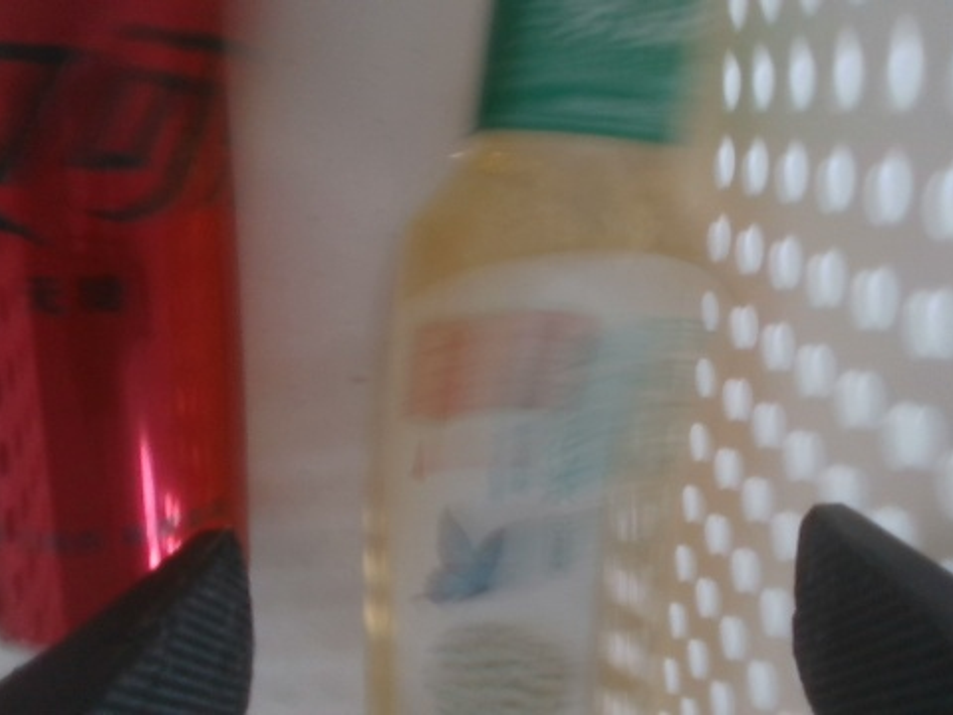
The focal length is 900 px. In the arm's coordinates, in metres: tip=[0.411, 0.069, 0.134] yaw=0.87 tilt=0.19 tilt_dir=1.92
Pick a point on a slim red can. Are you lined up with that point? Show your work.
Slim red can: pixel (74, 318)
Going straight down, the gripper lands at: (478, 403)
Error right in the picture: about -0.082 m
Error up in the picture: about 0.029 m
Picture right, in the arm's axes = (cos(yaw), sin(yaw)) = (cos(0.87), sin(0.87)) = (0.645, 0.764)
Picture up, in the arm's axes = (-sin(yaw), cos(yaw)) = (-0.764, 0.645)
Move = error right * picture right + error up * picture up = -0.082 * (0.645, 0.764) + 0.029 * (-0.764, 0.645) = (-0.075, -0.044) m
Target = tip + move = (0.411, 0.069) + (-0.075, -0.044) = (0.336, 0.025) m
Length of the move = sqrt((-0.075)^2 + (-0.044)^2) = 0.087 m
Lined up (within 0.02 m)? 0.087 >= 0.02, so no
